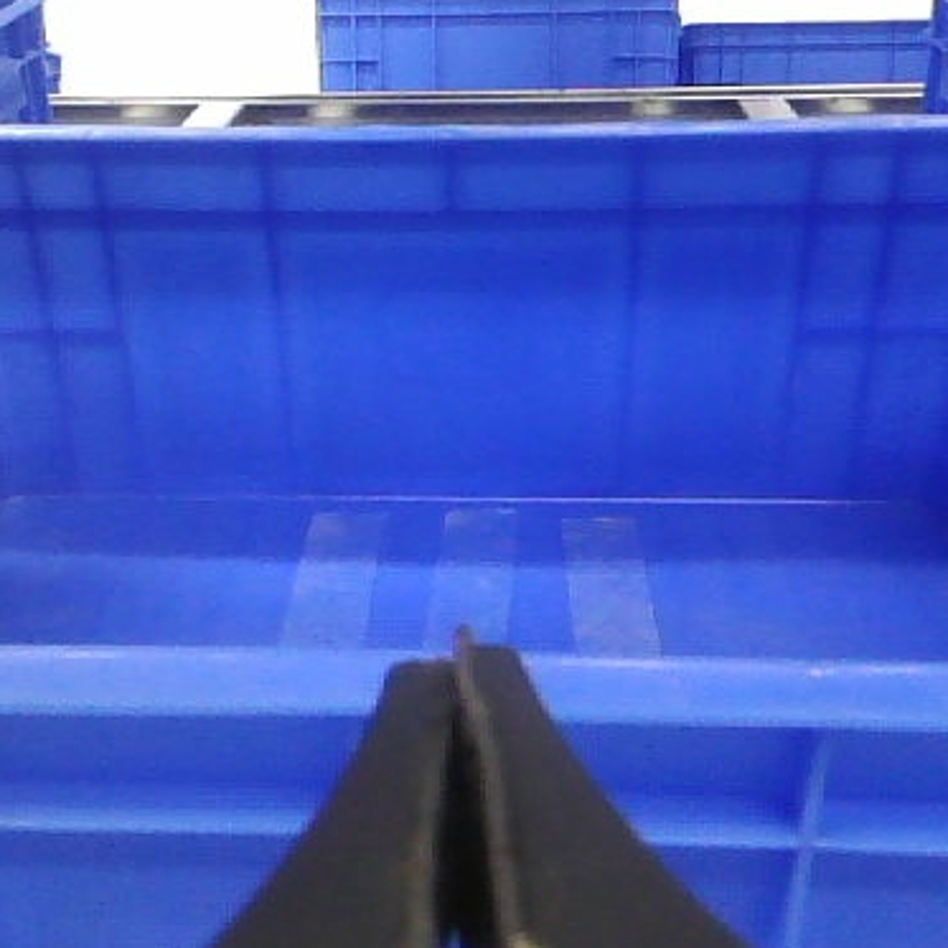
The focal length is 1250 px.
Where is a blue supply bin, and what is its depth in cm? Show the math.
Position in the image: (453, 39)
Edge pixels: (319, 41), (680, 34)
Apparent span = sqrt((680 - 319)^2 + (41 - 34)^2) = 361 px
Actual span: about 42.4 cm
Depth = focal length * actual span / apparent span = 1250 * 42.4 / 361 = 146.8 cm
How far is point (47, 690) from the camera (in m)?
0.189
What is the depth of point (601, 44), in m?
1.475
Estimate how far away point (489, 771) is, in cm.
9.0
